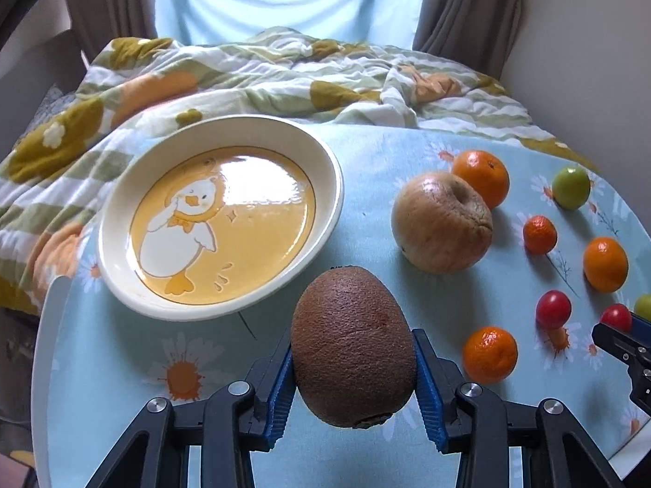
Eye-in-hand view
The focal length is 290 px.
estimated width of the kiwi	4.4 cm
the kiwi at (351, 337) ↔ the red cherry tomato at (552, 307) distance	17.9 cm
nearest pick (the kiwi, the red cherry tomato at (552, 307))	The kiwi
